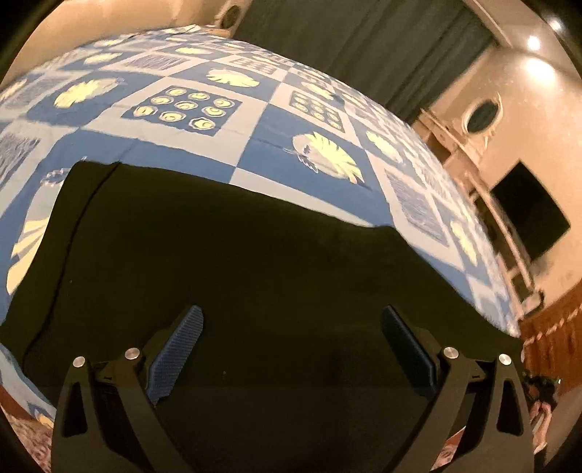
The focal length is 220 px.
* **range offset the blue patterned bed cover @ <189, 106> behind the black pants @ <226, 254> (mm):** 113
* **viewer distance to the spot at <423, 303> (mm):** 209
* **line length the black pants @ <226, 254> to the blue patterned bed cover @ <189, 106> (mm):** 263
* **measured depth of the spot at <127, 251> (mm):** 114
* **distance from the spot at <366, 145> to the spot at <423, 303> (mm):** 400
